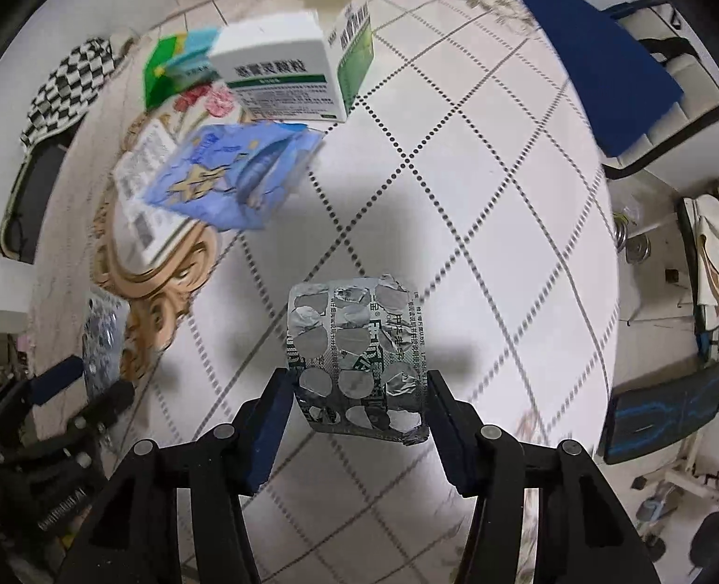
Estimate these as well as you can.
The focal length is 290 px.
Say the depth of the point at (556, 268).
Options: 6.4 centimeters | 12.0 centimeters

12.0 centimeters

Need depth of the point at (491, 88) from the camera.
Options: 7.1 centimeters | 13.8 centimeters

13.8 centimeters

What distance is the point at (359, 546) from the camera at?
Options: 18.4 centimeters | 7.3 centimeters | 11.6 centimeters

11.6 centimeters

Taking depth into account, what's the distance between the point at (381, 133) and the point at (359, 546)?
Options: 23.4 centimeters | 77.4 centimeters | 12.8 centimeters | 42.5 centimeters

23.4 centimeters

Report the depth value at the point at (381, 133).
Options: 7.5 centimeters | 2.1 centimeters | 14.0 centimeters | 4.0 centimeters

14.0 centimeters

